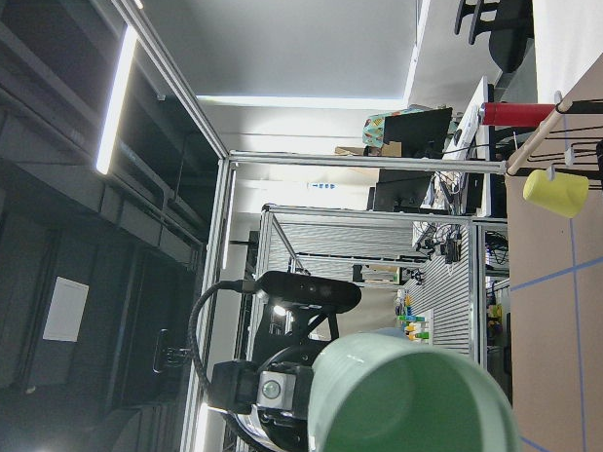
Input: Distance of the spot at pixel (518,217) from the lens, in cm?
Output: Around 130.6 cm.
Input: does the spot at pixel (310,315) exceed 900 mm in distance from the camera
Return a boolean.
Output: False
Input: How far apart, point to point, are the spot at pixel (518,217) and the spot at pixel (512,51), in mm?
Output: The distance is about 1878 mm.
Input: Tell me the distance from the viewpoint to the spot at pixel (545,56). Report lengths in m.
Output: Depth: 1.384 m.
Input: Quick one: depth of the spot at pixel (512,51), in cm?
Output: The camera is 272.8 cm from the spot at pixel (512,51).
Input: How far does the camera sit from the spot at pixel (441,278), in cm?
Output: Approximately 252.7 cm.
